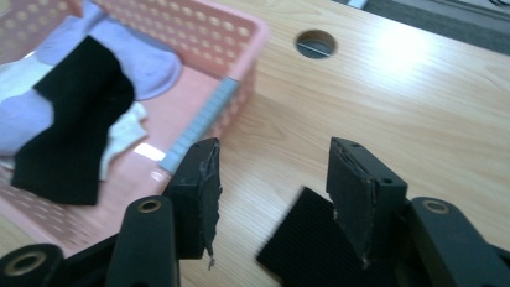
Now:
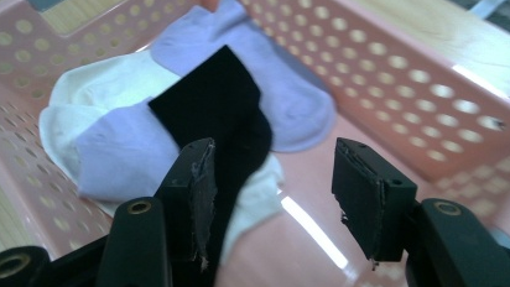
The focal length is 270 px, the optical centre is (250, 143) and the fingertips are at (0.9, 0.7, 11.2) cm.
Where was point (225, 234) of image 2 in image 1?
[101, 157]
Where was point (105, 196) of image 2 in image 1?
out of view
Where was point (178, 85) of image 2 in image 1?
[54, 71]
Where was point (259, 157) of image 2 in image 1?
[125, 105]
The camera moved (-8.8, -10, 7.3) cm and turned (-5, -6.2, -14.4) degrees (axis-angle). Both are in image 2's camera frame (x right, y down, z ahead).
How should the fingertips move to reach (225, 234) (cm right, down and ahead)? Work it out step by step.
Match in image 1: (101, 157)
Lens distortion: small
Corrected for the turn = (101, 157) rotated by (5, 6.2, 14.4) degrees = (140, 101)
Shift in y = 101 − 234 = -133 px
Pixels from centre = 101 − 143 = -42 px
Depth = (focal length × move down − pixels from centre × move ahead) ÷ shift = (270 × (-10) − (-42) × 7.3) ÷ (-133) = (-2700 − (-306.6)) ÷ (-133) = -2393.4 ÷ (-133) = 18.0 cm
Right of the camera = (x − centre x) × depth ÷ focal length = (225 − 250) × 18.0 ÷ 270 = -1.7 cm
Down from the camera = (y − centre y) × depth ÷ focal length = (234 − 143) × 18.0 ÷ 270 = 6.1 cm
From the fingertips = (right, down, depth) − fingertips = (-1.7, 6.1, 18.0) − (0.9, 0.7, 11.2) = (-2.6, 5.4, 6.8) cm
Between the fingers? no
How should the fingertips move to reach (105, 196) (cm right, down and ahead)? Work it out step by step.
Match in image 1: out of view, so can't triangulate
Estimated depth ≈ 17.5 cm
Right of the camera = (x − centre x) × depth ÷ focal length = (105 − 250) × 17.5 ÷ 270 = -9.4 cm
Down from the camera = (y − centre y) × depth ÷ focal length = (196 − 143) × 17.5 ÷ 270 = 3.4 cm
From the fingertips = (right, down, depth) − fingertips = (-9.4, 3.4, 17.5) − (0.9, 0.7, 11.2) = (-10.3, 2.7, 6.3) cm
Between the fingers? no
